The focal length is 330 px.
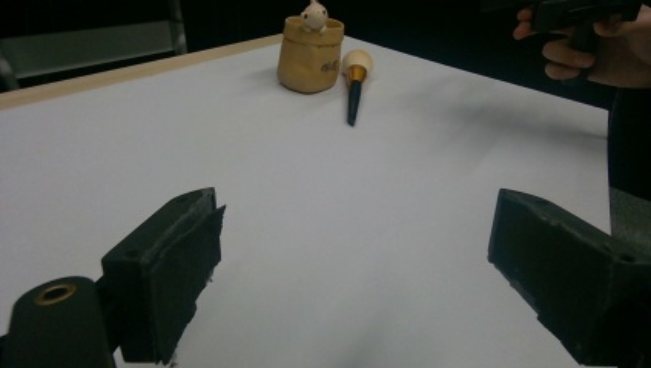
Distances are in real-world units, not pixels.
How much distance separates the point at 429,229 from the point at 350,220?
0.06m

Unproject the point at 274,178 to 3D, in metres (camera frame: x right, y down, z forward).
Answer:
(-0.043, -0.005, 0.281)

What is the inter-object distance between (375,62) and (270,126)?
0.28 meters

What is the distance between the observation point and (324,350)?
6.87 inches

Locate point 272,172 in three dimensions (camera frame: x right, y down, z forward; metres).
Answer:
(-0.046, -0.010, 0.288)

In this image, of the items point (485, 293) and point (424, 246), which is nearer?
point (485, 293)

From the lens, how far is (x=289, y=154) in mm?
312

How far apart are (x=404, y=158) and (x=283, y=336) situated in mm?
211

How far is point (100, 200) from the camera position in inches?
9.36

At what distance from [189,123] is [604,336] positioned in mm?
343

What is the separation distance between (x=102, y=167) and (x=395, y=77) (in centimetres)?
40.0

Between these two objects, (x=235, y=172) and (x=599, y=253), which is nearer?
(x=599, y=253)

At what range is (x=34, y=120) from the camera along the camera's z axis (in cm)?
30.5

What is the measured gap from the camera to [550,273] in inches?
2.97

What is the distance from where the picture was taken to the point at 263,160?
300 mm

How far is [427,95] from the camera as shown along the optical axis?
46.5 centimetres

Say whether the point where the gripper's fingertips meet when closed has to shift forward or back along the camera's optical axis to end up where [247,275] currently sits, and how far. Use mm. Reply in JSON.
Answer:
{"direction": "forward", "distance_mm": 91}

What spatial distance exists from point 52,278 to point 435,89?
0.47 meters

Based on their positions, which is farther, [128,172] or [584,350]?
[128,172]

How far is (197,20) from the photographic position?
5.485 ft

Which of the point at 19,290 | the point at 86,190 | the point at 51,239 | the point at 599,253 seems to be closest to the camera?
the point at 599,253

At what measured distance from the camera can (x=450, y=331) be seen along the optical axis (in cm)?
19.1

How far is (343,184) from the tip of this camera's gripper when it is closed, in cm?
17.3

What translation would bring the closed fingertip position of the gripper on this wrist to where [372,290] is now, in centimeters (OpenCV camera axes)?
(1.9, 5.9, 9.3)

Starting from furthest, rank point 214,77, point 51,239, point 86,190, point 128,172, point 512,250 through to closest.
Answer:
point 214,77, point 128,172, point 86,190, point 51,239, point 512,250

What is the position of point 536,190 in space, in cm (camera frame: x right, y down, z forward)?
(20.1, 0.6, 31.6)

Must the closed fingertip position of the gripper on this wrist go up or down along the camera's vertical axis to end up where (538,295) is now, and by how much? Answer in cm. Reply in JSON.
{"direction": "down", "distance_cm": 1.9}
